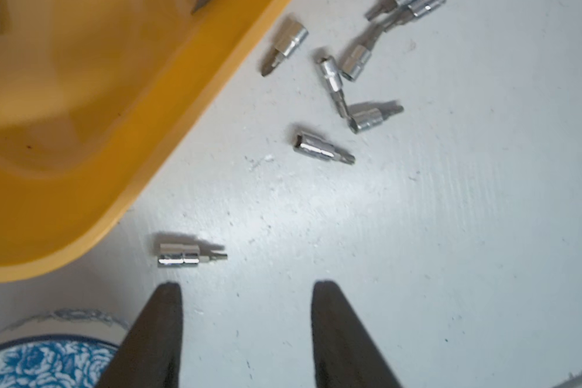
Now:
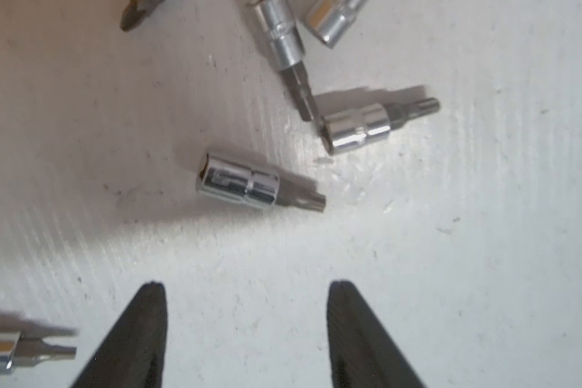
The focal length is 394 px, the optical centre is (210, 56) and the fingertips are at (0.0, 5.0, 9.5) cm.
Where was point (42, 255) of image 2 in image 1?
[210, 198]
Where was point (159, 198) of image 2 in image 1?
[272, 163]
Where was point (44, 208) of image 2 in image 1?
[214, 170]
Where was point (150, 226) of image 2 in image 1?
[266, 180]
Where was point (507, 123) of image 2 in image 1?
[434, 118]
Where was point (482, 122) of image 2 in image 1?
[423, 118]
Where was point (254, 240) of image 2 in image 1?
[318, 185]
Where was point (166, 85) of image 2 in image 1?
[278, 103]
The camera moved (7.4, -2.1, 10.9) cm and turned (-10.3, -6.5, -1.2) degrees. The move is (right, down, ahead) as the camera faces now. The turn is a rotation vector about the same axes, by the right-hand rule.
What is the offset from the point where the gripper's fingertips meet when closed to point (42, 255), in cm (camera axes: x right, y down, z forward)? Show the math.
In image 1: (210, 198)
Lens distortion: small
Without the rotation = (210, 198) rotated by (10.3, 6.5, 1.2) degrees = (252, 123)
Disparity in x = 252 - 42 = 210 px
Pixels from centre = 252 - 210 = 42 px
Depth = (focal length × move right - pixels from centre × move ahead) / disparity = (394 × 7.4 - 42 × 10.9) / 210 = (2915.6 - 457.8) / 210 = 2457.8 / 210 = 11.7 cm
Right of the camera ≈ -5.0 cm
Down from the camera ≈ 5.6 cm
From the fingertips = (right, down, depth) - fingertips = (-5.0, 5.6, 11.7) - (0.0, 5.0, 9.5) = (-5.0, 0.6, 2.2) cm
Would the fingertips close on that exact spot? no
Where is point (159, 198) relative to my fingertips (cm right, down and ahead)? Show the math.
In image 1: (272, 163)
Lens distortion: small
Without the rotation = (272, 163) rotated by (10.3, 6.5, 1.2) degrees = (315, 93)
Disparity in x = 315 - 159 = 156 px
Pixels from centre = 315 - 210 = 105 px
Depth = (focal length × move right - pixels from centre × move ahead) / disparity = (394 × 7.4 - 105 × 10.9) / 156 = (2915.6 - 1144.5) / 156 = 1771.1 / 156 = 11.4 cm
Right of the camera ≈ -1.5 cm
Down from the camera ≈ 3.9 cm
From the fingertips = (right, down, depth) - fingertips = (-1.5, 3.9, 11.4) - (0.0, 5.0, 9.5) = (-1.5, -1.1, 1.9) cm
Would the fingertips close on that exact spot? no
